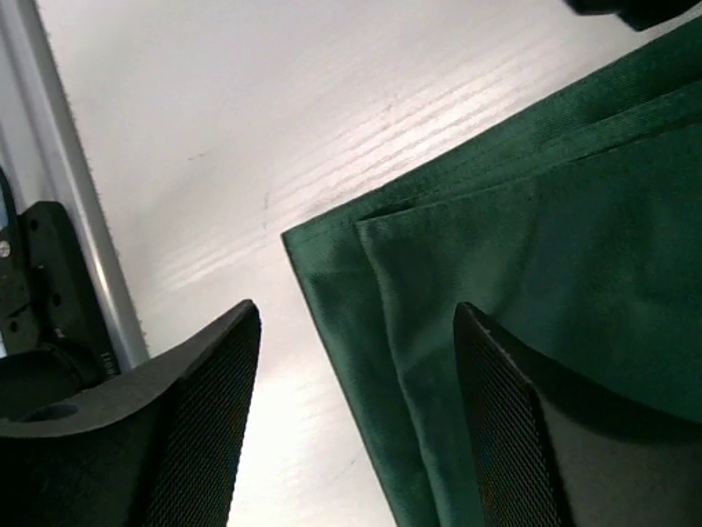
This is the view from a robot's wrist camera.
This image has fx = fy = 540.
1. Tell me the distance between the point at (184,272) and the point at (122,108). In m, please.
Roughly 0.082 m.
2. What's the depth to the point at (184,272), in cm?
Approximately 23.5 cm.
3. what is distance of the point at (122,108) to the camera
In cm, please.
24.6 cm, roughly.
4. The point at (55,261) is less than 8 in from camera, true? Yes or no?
no
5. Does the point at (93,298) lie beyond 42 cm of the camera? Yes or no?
no
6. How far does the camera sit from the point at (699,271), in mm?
Roughly 142 mm.
